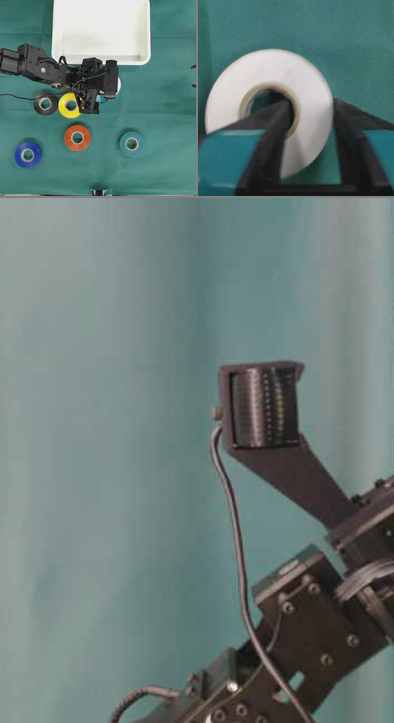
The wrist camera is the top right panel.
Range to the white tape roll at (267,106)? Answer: around 15.0 cm
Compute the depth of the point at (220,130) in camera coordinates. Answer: around 10.7 cm
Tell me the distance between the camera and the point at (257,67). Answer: around 15.0 cm
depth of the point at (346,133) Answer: around 12.5 cm
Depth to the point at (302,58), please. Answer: around 15.1 cm
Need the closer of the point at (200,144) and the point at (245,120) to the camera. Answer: the point at (200,144)
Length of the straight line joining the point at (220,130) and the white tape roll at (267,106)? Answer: around 4.6 cm
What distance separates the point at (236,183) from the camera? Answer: around 8.9 cm
